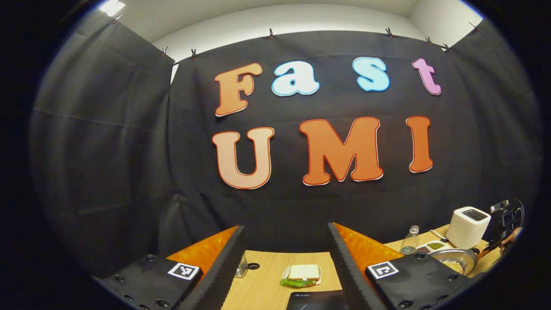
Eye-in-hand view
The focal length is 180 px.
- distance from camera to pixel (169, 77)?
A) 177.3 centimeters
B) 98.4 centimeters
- B
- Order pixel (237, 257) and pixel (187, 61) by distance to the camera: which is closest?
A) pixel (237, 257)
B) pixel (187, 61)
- A
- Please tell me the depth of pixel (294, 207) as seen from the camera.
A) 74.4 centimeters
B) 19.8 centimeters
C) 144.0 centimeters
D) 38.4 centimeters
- A
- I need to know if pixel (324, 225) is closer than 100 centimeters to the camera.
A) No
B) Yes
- B
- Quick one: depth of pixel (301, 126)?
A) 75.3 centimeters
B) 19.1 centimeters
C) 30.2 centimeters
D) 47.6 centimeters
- A
